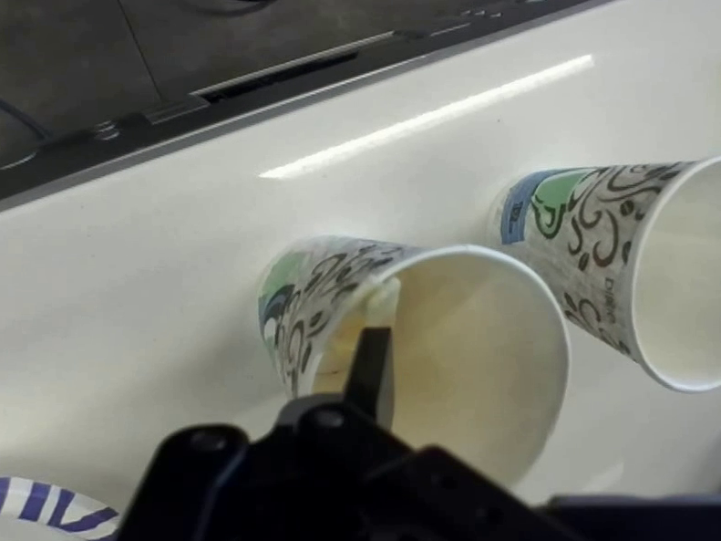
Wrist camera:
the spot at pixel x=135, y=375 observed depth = 272 mm
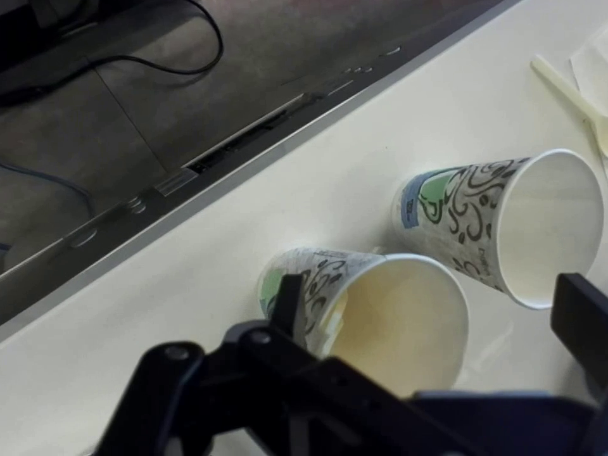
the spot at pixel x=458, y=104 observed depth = 341 mm
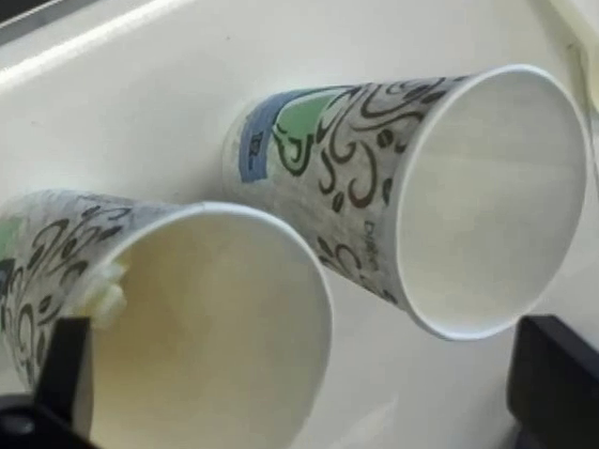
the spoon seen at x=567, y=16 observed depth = 427 mm
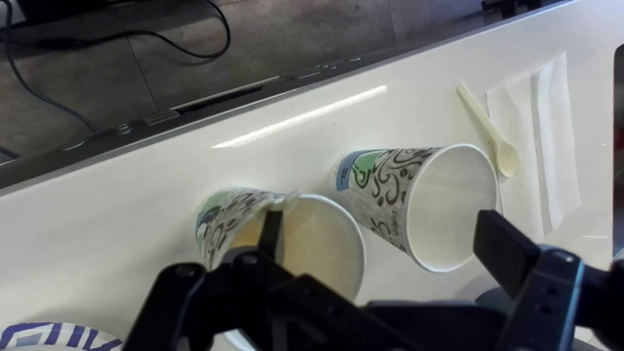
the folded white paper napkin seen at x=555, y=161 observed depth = 490 mm
